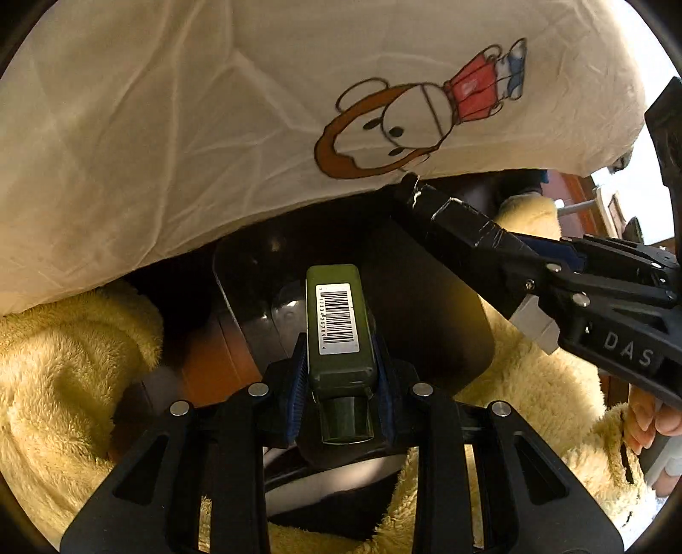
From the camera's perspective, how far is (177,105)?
0.05 metres

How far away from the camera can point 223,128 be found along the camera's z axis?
7.3 cm

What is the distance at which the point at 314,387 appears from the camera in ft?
0.29

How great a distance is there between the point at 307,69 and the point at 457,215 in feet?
0.36

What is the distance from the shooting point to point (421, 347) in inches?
8.14

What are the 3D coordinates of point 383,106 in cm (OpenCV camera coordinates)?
(1.8, -7.3, 9.6)

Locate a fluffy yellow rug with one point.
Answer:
(64, 362)

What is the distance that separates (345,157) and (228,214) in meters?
0.07

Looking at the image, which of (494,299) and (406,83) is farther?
(494,299)

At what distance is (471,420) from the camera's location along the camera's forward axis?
6.5 centimetres

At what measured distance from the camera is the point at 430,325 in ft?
0.70

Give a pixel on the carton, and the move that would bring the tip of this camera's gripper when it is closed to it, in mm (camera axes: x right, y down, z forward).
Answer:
(460, 235), offset (64, -56, 0)

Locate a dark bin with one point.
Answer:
[426, 298]

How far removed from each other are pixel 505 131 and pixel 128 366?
390mm

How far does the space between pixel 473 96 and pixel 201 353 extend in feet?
1.52

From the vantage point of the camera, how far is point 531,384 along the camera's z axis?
16.7 cm

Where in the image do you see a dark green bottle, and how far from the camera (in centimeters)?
[339, 324], 10.4 centimeters

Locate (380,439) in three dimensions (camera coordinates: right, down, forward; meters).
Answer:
(0.030, 0.130, 0.177)

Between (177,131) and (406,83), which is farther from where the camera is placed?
(406,83)

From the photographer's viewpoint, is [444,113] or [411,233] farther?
[411,233]

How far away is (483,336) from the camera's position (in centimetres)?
21.4
